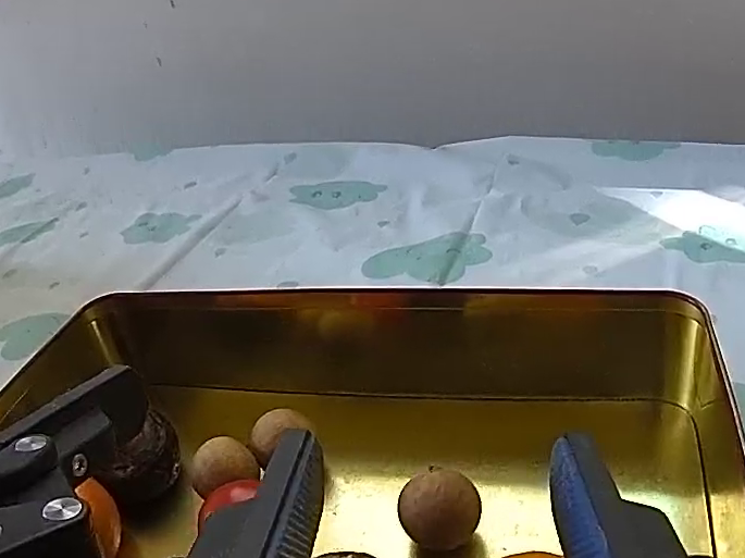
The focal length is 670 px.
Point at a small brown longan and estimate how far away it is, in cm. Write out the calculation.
Location: (442, 501)
Opposite edges: (397, 509), (481, 509)
Apparent span = 481 - 397 = 84 px
Real span ≈ 2.4 cm
Depth = focal length × real span / apparent span = 670 × 2.4 / 84 = 19.1 cm
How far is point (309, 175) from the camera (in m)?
0.467
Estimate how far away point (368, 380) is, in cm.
25.0
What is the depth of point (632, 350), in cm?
22.1
